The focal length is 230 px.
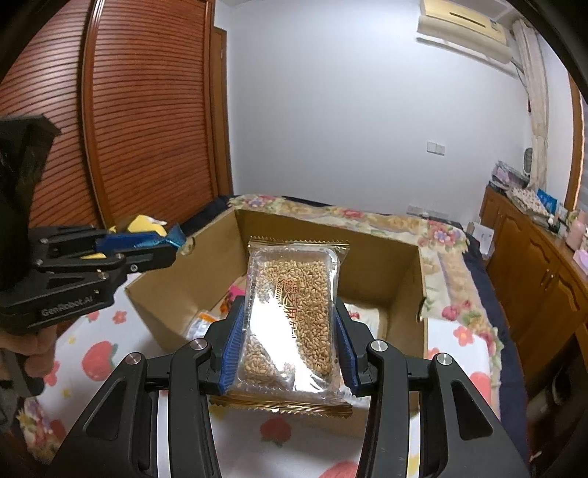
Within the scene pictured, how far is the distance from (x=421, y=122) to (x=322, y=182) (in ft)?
3.489

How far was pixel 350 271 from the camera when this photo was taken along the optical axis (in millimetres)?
341

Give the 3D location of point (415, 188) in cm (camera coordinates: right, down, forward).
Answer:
(112.2, -48.7, 172.6)

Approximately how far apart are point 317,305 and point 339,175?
6.519 ft

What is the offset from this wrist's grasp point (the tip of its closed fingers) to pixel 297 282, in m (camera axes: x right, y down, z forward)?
(0.004, -0.016, -0.009)

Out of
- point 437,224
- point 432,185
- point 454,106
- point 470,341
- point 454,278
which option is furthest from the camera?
point 432,185

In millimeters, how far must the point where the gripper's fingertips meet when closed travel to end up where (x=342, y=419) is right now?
118

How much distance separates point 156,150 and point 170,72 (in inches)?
15.22

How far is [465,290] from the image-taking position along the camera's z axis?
2.281 feet

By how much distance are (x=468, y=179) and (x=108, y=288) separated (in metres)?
2.251

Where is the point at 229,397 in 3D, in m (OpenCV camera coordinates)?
(-0.026, 0.070, 0.083)

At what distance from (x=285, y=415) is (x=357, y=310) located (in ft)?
0.627

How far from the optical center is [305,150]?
6.301 feet

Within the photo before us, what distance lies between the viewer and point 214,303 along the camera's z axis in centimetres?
34.8

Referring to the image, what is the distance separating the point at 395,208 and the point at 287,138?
1177 millimetres

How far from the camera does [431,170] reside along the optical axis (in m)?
1.586

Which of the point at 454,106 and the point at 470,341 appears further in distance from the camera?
the point at 454,106

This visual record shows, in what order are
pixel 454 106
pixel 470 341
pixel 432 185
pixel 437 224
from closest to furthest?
pixel 470 341 < pixel 437 224 < pixel 454 106 < pixel 432 185

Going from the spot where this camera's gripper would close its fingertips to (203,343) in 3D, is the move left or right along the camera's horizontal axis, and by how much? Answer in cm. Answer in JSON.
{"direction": "left", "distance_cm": 3.4}

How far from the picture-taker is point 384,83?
4.468ft

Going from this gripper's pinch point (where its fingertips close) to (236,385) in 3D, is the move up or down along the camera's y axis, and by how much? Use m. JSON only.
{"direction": "down", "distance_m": 0.028}

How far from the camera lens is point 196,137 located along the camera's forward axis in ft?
3.303

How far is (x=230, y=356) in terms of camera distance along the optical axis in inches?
3.18

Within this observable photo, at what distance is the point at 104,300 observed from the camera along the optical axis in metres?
0.087

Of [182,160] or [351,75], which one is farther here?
[351,75]

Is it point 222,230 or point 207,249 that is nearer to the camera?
point 207,249

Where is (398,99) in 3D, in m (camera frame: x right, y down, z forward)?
(0.894, -1.165, 1.389)
